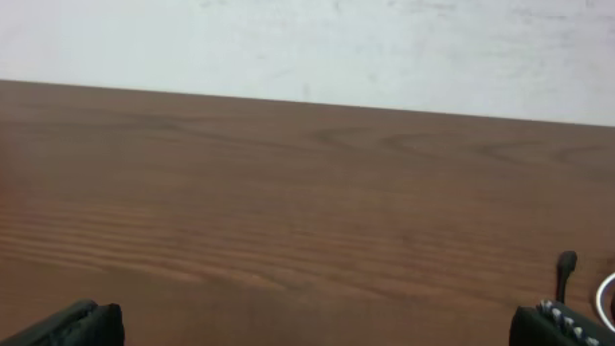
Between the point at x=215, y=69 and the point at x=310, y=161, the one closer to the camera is the point at x=310, y=161.
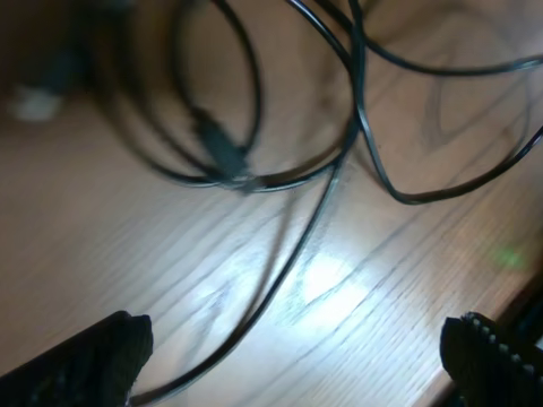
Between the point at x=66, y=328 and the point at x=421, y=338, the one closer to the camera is the point at x=66, y=328.
